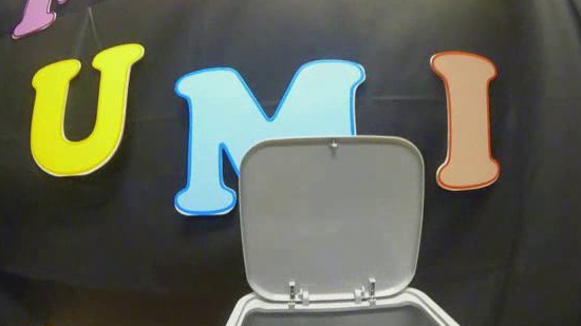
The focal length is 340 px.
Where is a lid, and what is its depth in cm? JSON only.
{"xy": [331, 188], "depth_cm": 34.0}
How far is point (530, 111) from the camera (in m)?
0.569
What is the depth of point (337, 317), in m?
0.364
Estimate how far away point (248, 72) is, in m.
0.569
